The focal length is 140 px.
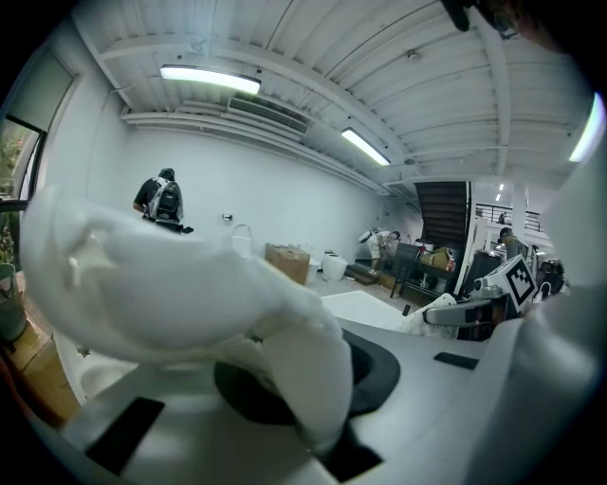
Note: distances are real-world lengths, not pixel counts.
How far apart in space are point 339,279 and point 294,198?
7.070 feet

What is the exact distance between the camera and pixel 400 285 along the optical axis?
9.364 feet

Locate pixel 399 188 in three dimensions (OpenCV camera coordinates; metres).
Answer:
(2.879, -1.626, 3.637)

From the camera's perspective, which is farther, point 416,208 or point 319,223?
point 416,208

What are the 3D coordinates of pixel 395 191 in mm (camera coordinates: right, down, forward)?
(2821, -1587, 3809)

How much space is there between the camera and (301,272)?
246.0 cm

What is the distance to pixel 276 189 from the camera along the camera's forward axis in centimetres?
277.4

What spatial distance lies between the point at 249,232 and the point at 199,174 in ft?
4.55

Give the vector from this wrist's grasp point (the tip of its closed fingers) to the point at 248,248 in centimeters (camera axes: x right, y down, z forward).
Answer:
(-95.1, 3.7, 231.5)

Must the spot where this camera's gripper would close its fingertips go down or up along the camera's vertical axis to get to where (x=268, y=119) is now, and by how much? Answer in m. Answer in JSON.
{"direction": "up", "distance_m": 1.975}

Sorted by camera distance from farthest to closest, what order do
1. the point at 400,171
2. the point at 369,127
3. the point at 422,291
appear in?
the point at 400,171, the point at 422,291, the point at 369,127

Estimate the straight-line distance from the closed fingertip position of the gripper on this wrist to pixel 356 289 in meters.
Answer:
3.14

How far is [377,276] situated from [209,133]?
4.75 m

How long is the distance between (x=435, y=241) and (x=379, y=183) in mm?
2426

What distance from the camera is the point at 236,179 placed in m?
2.37

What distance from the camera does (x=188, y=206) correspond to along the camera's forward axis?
2.06 meters

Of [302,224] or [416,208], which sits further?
[416,208]

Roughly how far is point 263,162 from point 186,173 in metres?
1.42

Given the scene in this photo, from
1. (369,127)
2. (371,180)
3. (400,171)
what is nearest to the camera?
(369,127)

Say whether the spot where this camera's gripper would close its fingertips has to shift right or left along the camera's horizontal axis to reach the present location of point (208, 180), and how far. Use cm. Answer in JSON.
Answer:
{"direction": "left", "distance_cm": 166.5}

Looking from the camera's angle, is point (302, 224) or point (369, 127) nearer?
point (369, 127)

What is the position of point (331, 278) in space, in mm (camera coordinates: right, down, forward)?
(687, 828, 3337)

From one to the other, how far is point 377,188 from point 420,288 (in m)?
2.87

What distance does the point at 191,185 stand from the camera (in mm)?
2006

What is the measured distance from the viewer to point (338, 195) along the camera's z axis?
3.52 m

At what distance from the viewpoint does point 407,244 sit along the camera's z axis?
2936 mm

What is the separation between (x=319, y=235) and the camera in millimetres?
3474
